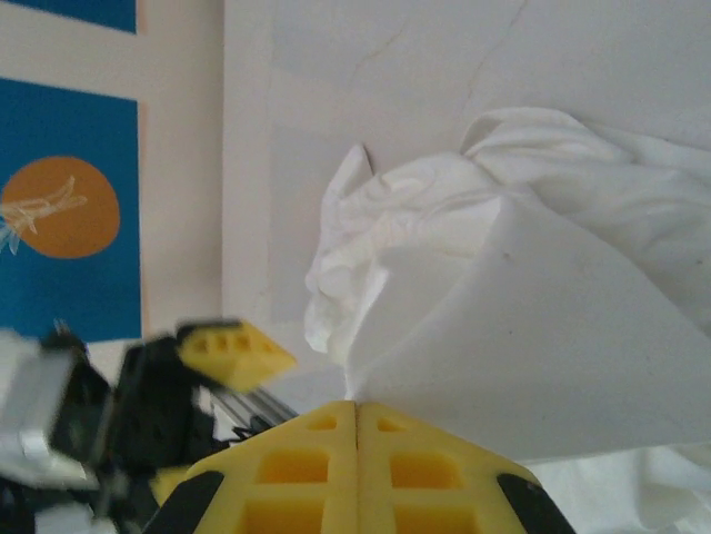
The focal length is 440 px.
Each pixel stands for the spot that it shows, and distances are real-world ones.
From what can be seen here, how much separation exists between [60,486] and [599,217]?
32.1 centimetres

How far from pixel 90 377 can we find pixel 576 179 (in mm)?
265

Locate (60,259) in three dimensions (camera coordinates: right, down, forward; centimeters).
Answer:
(-46.6, -1.2, 68.8)

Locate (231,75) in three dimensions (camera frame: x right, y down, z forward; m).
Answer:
(-0.202, -0.318, 0.721)

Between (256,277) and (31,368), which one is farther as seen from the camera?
(256,277)

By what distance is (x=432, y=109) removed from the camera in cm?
35.5

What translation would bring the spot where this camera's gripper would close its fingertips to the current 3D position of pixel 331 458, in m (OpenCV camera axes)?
(-0.005, -0.003, -0.025)

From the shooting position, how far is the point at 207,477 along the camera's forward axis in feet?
0.204

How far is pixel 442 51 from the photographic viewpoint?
34.4 cm

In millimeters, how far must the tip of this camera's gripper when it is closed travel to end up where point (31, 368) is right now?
163

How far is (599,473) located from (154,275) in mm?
742

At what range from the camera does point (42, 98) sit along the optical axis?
66.0 cm

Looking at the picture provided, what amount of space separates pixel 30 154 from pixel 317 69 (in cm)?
47.8

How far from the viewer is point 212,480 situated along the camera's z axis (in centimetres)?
6.2

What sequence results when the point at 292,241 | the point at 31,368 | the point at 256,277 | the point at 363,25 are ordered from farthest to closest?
the point at 256,277
the point at 292,241
the point at 363,25
the point at 31,368

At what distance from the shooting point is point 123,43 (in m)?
0.718

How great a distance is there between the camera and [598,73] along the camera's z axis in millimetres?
248

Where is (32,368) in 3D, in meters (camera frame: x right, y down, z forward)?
(-0.135, 0.043, 0.182)

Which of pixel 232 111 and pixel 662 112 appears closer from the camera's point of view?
pixel 662 112

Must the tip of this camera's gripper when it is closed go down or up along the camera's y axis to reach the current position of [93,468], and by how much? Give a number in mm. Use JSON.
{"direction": "down", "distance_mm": 63}

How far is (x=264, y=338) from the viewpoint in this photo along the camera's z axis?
0.824 feet

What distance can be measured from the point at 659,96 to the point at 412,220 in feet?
0.503

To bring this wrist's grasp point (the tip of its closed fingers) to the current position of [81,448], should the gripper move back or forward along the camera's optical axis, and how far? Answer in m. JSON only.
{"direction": "forward", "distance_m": 0.103}

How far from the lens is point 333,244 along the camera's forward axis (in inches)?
18.63

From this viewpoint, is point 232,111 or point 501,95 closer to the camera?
point 501,95

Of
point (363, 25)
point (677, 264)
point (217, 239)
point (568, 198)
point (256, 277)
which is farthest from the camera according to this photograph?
point (217, 239)

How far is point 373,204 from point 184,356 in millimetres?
195
